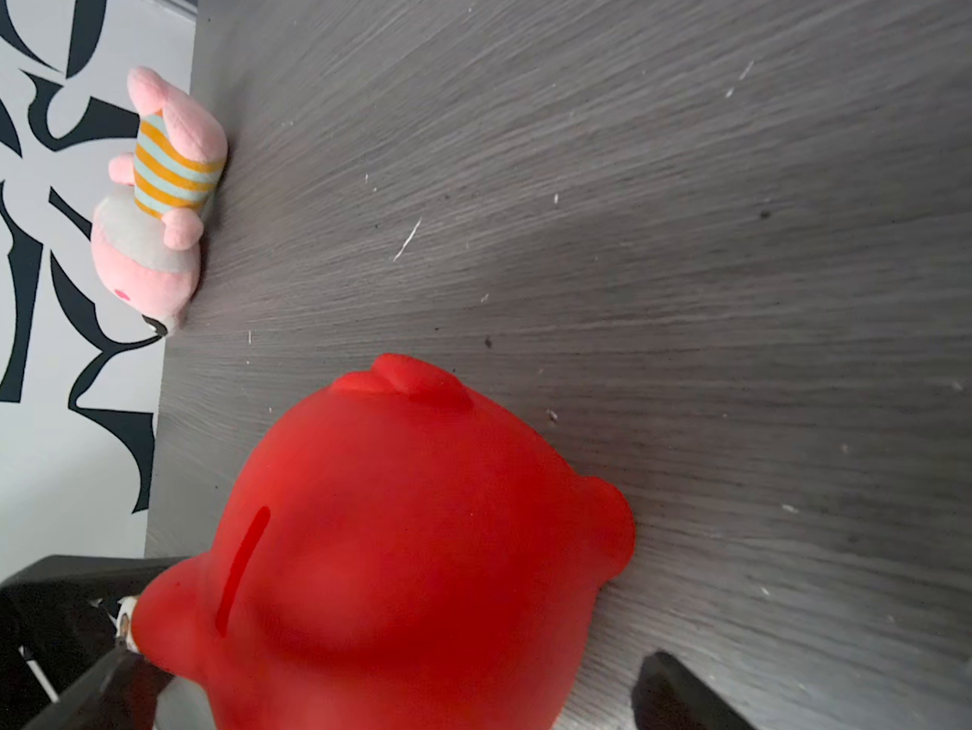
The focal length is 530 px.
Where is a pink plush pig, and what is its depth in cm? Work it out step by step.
Location: (144, 236)
Edge pixels: (132, 306), (181, 91)
Apparent span = √((181 - 132)² + (306 - 91)²) = 221 px
Actual span ≈ 19.0 cm
Distance = focal length · actual span / apparent span = 530 · 19.0 / 221 = 45.6 cm
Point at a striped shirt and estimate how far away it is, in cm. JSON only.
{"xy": [175, 181], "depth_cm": 45.1}
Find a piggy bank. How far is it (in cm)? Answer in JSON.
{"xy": [373, 623], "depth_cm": 10.2}
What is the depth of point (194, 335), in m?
0.549
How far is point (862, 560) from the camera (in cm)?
11.1
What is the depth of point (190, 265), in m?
0.496
